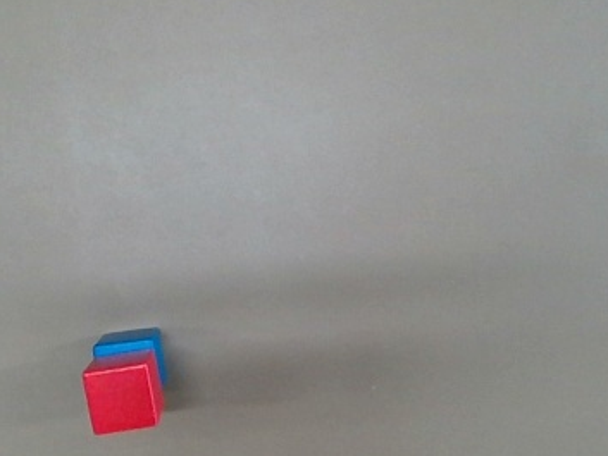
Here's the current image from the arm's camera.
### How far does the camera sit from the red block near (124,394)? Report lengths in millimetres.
472

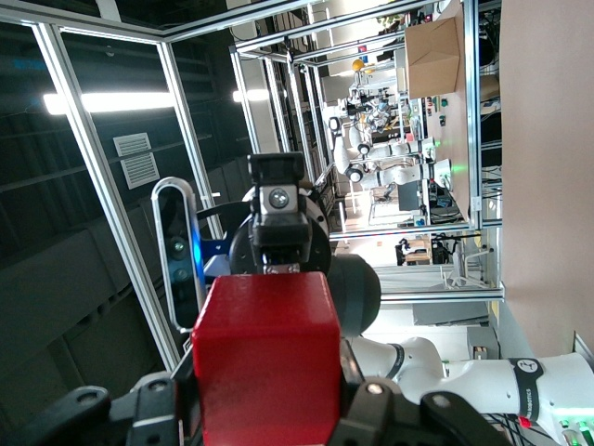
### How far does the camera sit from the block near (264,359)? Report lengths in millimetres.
120

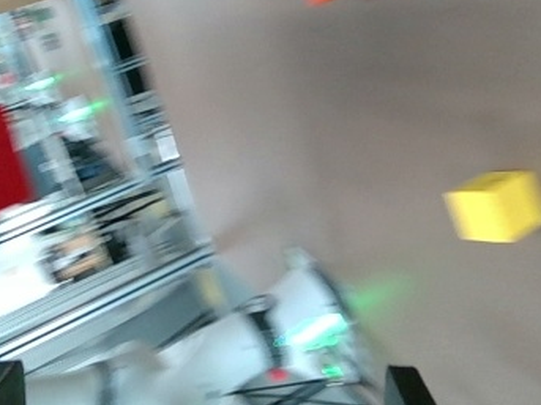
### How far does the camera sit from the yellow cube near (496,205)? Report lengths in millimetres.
531

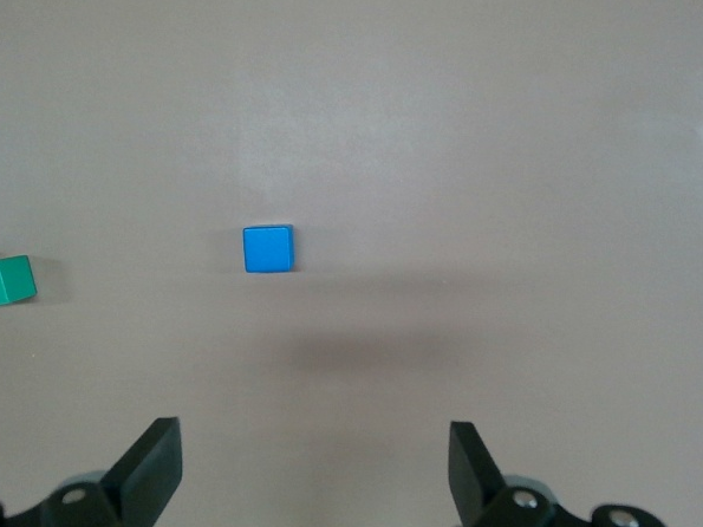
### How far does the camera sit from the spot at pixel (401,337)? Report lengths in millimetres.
567

